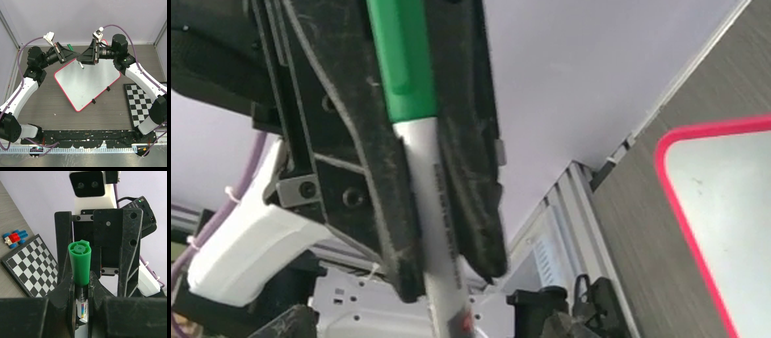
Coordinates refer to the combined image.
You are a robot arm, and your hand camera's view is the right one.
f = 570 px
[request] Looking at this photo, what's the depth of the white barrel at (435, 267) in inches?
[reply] 5.0
